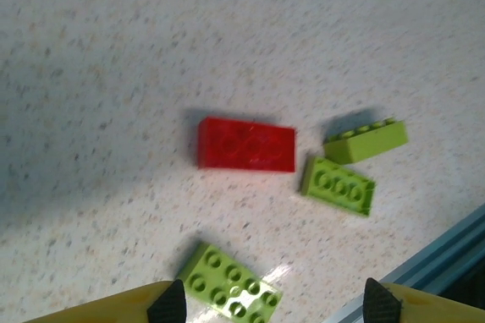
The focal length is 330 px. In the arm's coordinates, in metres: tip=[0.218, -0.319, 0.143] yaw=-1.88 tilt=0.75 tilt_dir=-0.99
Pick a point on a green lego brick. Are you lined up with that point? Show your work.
Green lego brick: pixel (215, 279)
Going straight down, the gripper lands at: (170, 247)
Offset right in the picture ≈ 0.023 m
Offset up in the picture ≈ -0.018 m
Picture right, in the arm's axes = (cos(yaw), sin(yaw)) = (cos(-1.88), sin(-1.88)) = (-0.304, -0.953)
Picture up, in the arm's axes = (-sin(yaw), cos(yaw)) = (0.953, -0.304)
Move = offset right * picture right + offset up * picture up = 0.023 * (-0.304, -0.953) + (-0.018) * (0.953, -0.304) = (-0.024, -0.016) m
Target = tip + move = (0.218, -0.319) + (-0.024, -0.016) = (0.194, -0.335) m
Distance to move = sqrt((-0.024)^2 + (-0.016)^2) = 0.029 m
Lined up (within 0.02 m)? 0.029 >= 0.02, so no
